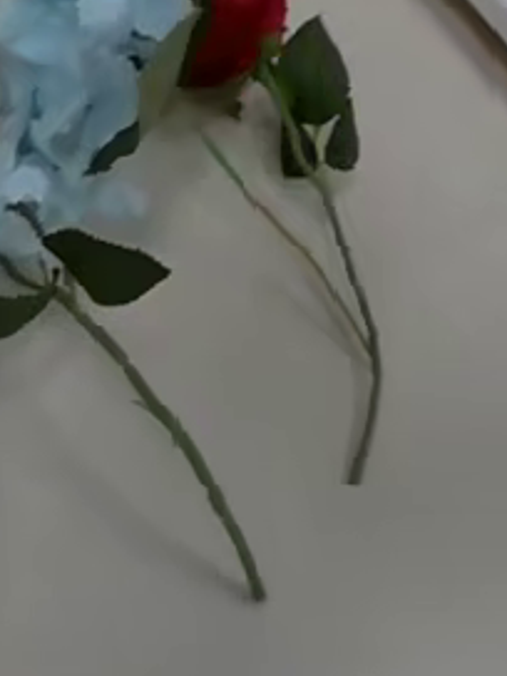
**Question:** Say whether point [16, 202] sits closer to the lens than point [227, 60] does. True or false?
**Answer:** True

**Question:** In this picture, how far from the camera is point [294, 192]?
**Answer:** Approximately 57 centimeters

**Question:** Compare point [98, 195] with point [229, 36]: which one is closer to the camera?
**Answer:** Point [98, 195]

